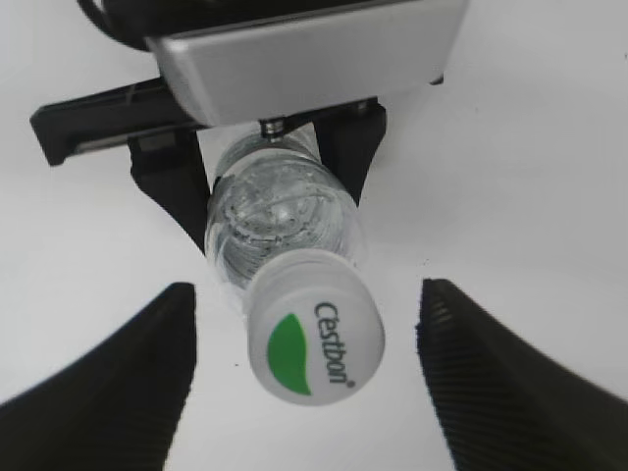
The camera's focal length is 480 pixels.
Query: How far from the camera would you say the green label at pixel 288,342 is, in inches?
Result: 4.1 inches.
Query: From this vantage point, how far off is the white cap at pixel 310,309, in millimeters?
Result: 103 millimeters.
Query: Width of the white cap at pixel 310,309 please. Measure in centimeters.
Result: 2.9 centimeters.
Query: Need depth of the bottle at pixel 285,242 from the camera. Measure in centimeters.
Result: 14.7 centimeters.
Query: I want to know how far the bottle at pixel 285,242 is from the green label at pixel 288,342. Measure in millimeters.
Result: 47 millimeters.
